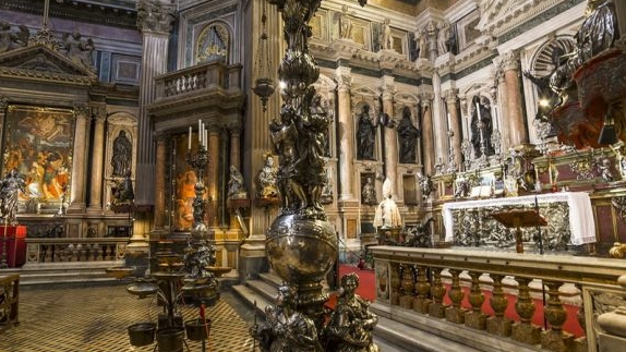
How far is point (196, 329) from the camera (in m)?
2.832
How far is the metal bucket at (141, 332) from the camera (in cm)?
266.0
